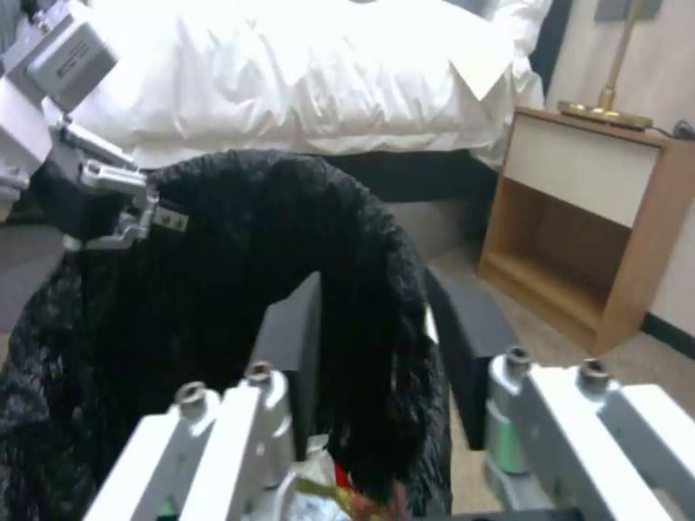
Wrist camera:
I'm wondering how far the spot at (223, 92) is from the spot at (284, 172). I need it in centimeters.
Somewhere around 43.4 cm.
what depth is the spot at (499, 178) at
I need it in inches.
Roughly 44.5 in from the viewpoint.
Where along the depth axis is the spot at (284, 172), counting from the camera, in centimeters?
Somewhere near 29.7 cm.
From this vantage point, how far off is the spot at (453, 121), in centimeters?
The depth is 96.7 cm.
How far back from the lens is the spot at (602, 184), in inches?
Looks like 35.2 in.
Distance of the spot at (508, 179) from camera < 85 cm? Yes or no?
no
